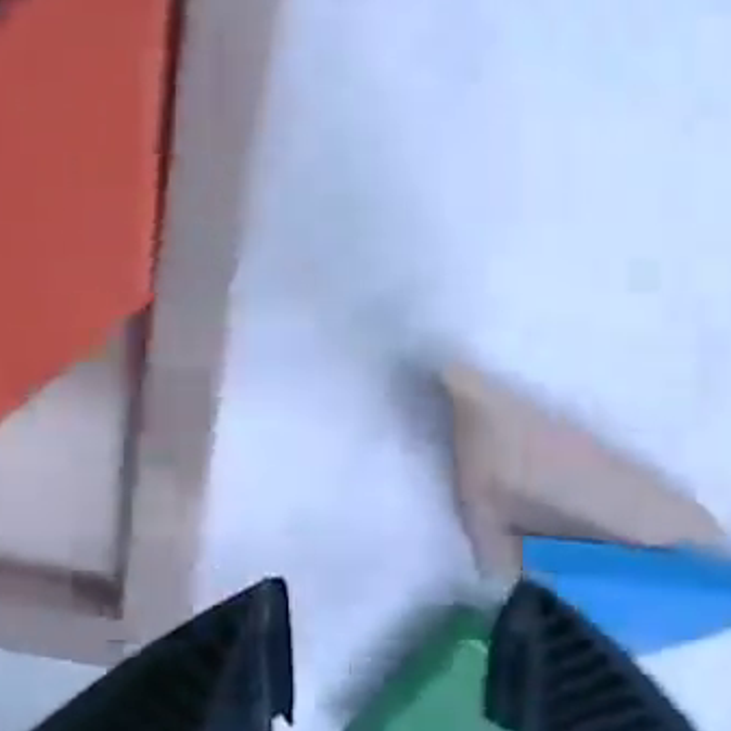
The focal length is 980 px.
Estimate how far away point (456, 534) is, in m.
0.15
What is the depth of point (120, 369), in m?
0.14
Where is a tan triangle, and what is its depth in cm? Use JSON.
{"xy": [534, 476], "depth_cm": 13.6}
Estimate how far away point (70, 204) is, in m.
0.12
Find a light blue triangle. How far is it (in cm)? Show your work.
Location: (653, 597)
Opposite edges: (655, 651), (663, 549)
Size in pixels = √((663 - 655)² + (651 - 549)²) = 102 px
Actual size ≈ 1.5 cm
Depth = focal length × actual size / size in pixels = 980 × 1.5 / 102 = 14.4 cm
